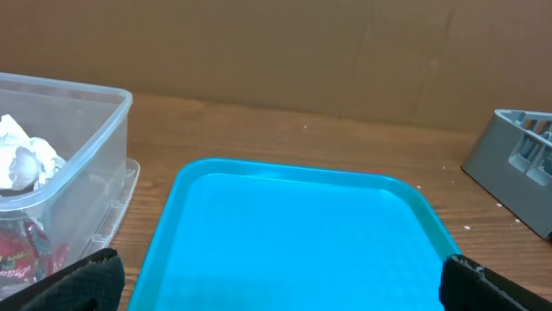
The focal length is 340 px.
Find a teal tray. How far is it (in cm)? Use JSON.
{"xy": [297, 250], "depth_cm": 32.5}
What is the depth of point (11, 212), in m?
0.185
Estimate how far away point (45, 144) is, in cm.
31.0
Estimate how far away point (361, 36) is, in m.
0.570
